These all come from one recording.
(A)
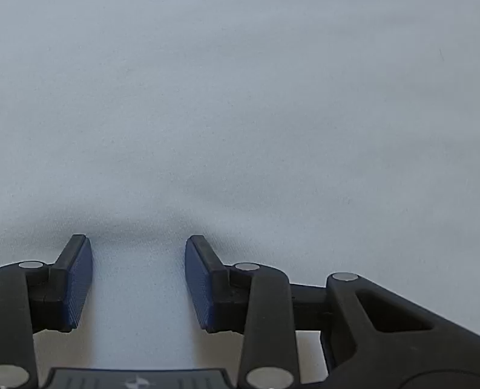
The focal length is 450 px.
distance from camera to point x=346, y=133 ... 20 centimetres.
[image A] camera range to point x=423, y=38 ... 23 centimetres.
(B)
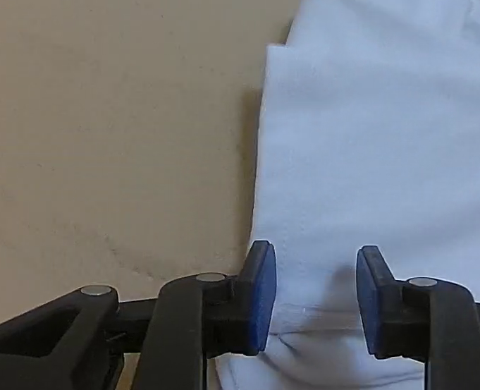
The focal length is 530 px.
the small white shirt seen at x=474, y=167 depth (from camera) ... 19 centimetres.
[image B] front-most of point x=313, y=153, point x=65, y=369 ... Point x=65, y=369.
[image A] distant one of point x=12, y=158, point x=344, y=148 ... Point x=344, y=148.
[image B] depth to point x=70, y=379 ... 7 centimetres.
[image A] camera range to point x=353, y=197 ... 19 centimetres.
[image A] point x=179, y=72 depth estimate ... 19 centimetres.
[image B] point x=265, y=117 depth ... 18 centimetres.
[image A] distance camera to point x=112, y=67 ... 19 centimetres.
